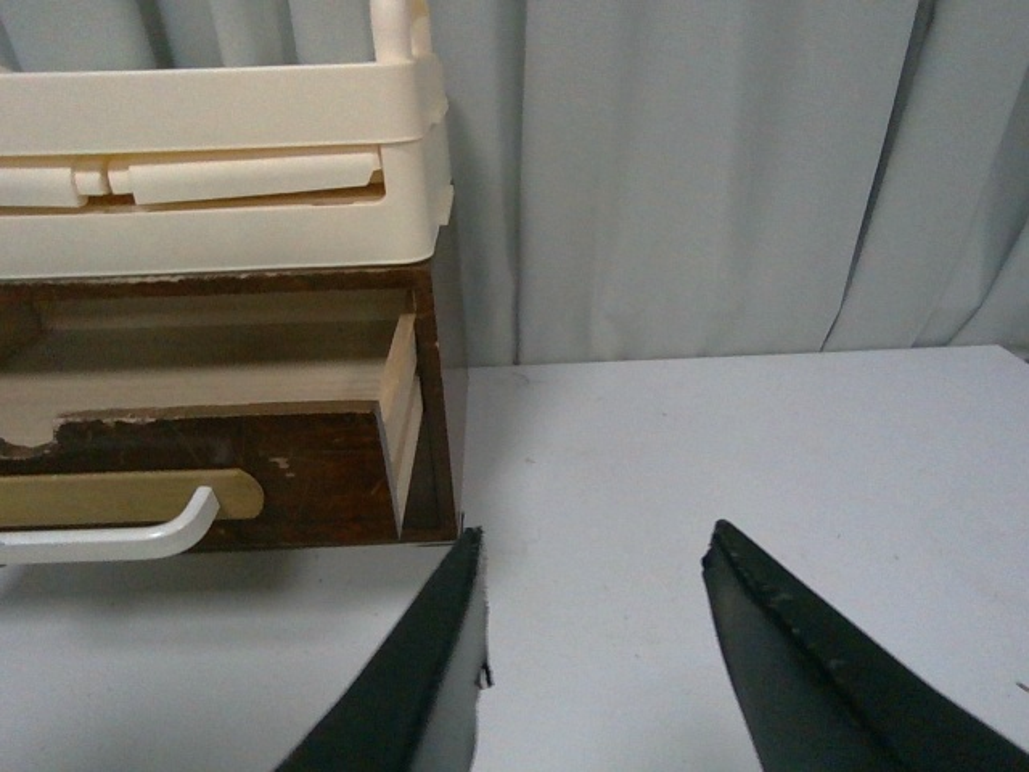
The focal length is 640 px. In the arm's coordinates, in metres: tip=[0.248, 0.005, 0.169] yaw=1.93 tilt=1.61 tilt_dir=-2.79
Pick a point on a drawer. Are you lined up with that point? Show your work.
Drawer: pixel (323, 467)
Spot straight below the gripper: below the picture
Offset right in the picture ≈ -0.097 m
Offset up in the picture ≈ 0.160 m
Picture right, in the arm's axes = (cos(yaw), sin(yaw)) = (cos(1.93), sin(1.93)) = (-0.352, 0.936)
Picture up, in the arm's axes = (-sin(yaw), cos(yaw)) = (-0.936, -0.352)
Move = offset right * picture right + offset up * picture up = -0.097 * (-0.352, 0.936) + 0.160 * (-0.936, -0.352) = (-0.116, -0.147) m
New position = tip + move = (0.248, 0.005) + (-0.116, -0.147) = (0.132, -0.142) m
Length of the move = sqrt((-0.116)^2 + (-0.147)^2) = 0.187 m
Lined up (within 0.02 m)? 0.187 >= 0.02, so no
